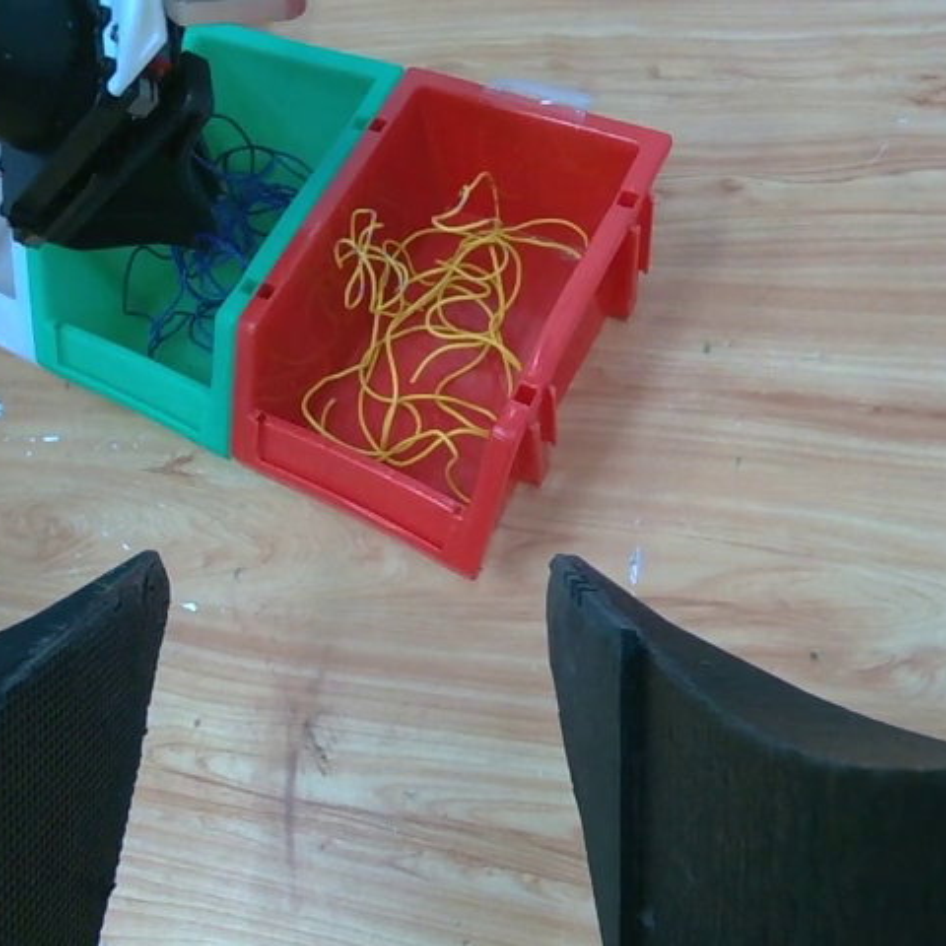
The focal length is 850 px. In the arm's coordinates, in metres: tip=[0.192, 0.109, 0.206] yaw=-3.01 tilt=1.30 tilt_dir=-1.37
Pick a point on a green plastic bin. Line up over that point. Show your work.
Green plastic bin: pixel (304, 93)
Spot straight below the gripper: (493, 730)
Offset right in the image ≈ -0.069 m
Offset up in the image ≈ 0.282 m
Image right, in the arm's axes = (cos(yaw), sin(yaw)) = (cos(-3.01), sin(-3.01)) = (-0.991, -0.131)
Image up, in the arm's axes = (-sin(yaw), cos(yaw)) = (0.131, -0.991)
Move = offset right × image right + offset up × image up = -0.069 × (-0.991, -0.131) + 0.282 × (0.131, -0.991) = (0.105, -0.270) m
Goal = tip + move = (0.192, 0.109) + (0.105, -0.270) = (0.297, -0.161) m
Distance to move = √(0.105² + (-0.270)²) = 0.290 m
Lined up already (within 0.02 m)? 0.290 ≥ 0.02, so no
